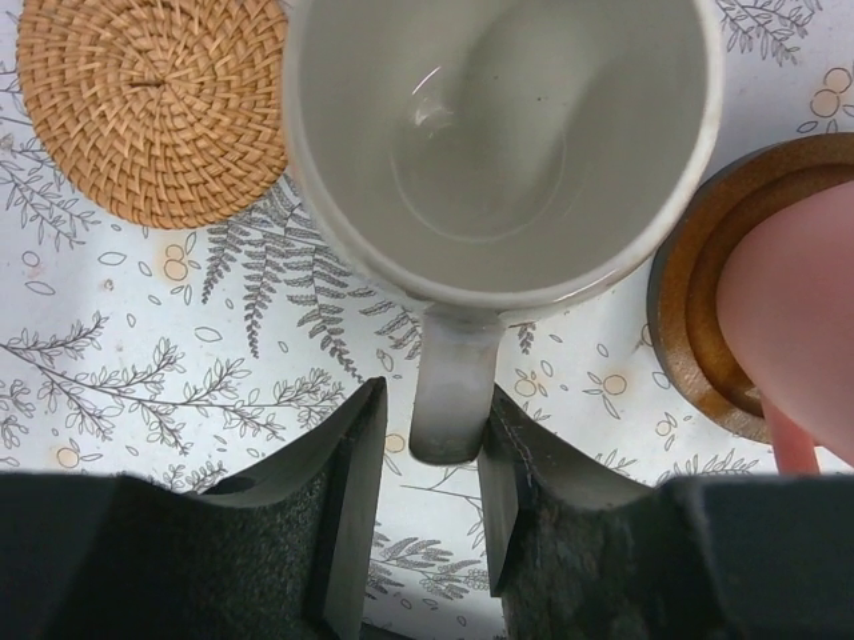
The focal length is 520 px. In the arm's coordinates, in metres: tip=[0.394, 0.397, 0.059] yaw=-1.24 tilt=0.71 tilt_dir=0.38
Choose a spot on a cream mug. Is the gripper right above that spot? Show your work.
Cream mug: pixel (497, 154)
Going straight down, the gripper lands at: (429, 391)
Error right in the picture ≈ 0.019 m
Error up in the picture ≈ 0.068 m
Picture right, in the arm's axes = (cos(yaw), sin(yaw)) = (cos(-1.24), sin(-1.24)) = (0.325, -0.946)
Picture up, in the arm's axes = (-sin(yaw), cos(yaw)) = (0.946, 0.325)
Move = error right × picture right + error up × picture up = 0.019 × (0.325, -0.946) + 0.068 × (0.946, 0.325) = (0.071, 0.004) m
New position = tip + move = (0.394, 0.397) + (0.071, 0.004) = (0.465, 0.401) m
Length of the move = √(0.071² + 0.004²) = 0.071 m
Lined up (within 0.02 m)? 0.071 ≥ 0.02, so no
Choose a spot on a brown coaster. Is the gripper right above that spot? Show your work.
Brown coaster: pixel (152, 99)
Going straight down, the gripper lands at: (429, 391)
Error right in the picture ≈ -0.098 m
Error up in the picture ≈ 0.092 m
Picture right, in the arm's axes = (cos(yaw), sin(yaw)) = (cos(-1.24), sin(-1.24)) = (0.325, -0.946)
Picture up, in the arm's axes = (-sin(yaw), cos(yaw)) = (0.946, 0.325)
Move = error right × picture right + error up × picture up = -0.098 × (0.325, -0.946) + 0.092 × (0.946, 0.325) = (0.055, 0.123) m
New position = tip + move = (0.394, 0.397) + (0.055, 0.123) = (0.449, 0.520) m
Length of the move = √(0.055² + 0.123²) = 0.135 m
Lined up (within 0.02 m)? 0.135 ≥ 0.02, so no
